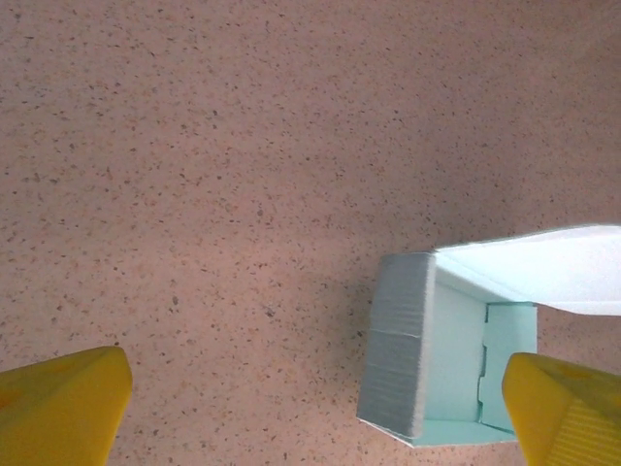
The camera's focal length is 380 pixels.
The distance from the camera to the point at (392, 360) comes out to 0.220 m.
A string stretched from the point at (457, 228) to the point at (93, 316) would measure 0.300 m.
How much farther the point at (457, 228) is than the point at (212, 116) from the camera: 0.066 m.
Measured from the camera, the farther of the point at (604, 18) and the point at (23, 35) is the point at (604, 18).
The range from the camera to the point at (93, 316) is 0.225 m.
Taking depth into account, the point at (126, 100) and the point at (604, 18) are 0.675 m apart.
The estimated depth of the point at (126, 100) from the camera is 0.263 m.
